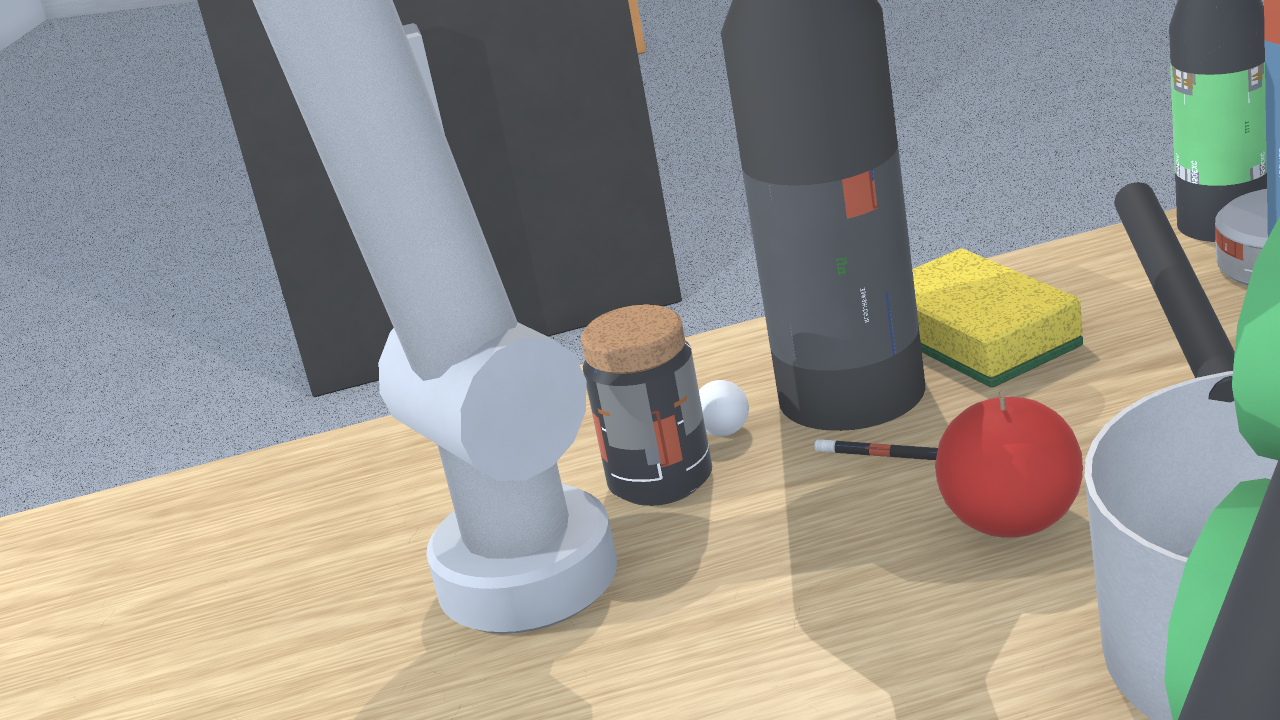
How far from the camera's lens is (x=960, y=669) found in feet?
2.780

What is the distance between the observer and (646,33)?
4015mm

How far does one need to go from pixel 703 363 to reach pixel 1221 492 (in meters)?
0.374

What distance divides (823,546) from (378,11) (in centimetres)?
36.3

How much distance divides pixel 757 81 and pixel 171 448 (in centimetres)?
185.2

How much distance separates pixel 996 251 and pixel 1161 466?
75.54 inches

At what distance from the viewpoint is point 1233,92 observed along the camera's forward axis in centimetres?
113.7

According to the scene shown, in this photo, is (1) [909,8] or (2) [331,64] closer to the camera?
(2) [331,64]

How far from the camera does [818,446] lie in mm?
1037

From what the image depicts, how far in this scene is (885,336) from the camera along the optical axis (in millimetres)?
1034

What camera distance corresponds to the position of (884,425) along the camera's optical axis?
1.054m

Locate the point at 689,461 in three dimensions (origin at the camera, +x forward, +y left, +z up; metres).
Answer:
(1.008, -0.027, -0.056)

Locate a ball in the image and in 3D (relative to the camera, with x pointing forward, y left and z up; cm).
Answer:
[723,407], at (105.5, -4.8, -2.7)

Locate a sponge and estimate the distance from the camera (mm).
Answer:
(992, 317), 1079 mm

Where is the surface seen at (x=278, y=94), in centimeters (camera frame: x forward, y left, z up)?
(250.6, 49.6, 36.4)

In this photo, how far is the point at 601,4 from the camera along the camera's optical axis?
255.7 centimetres

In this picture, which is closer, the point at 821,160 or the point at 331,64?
the point at 331,64

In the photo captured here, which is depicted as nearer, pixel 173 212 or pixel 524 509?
pixel 524 509

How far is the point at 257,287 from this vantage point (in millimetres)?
3121
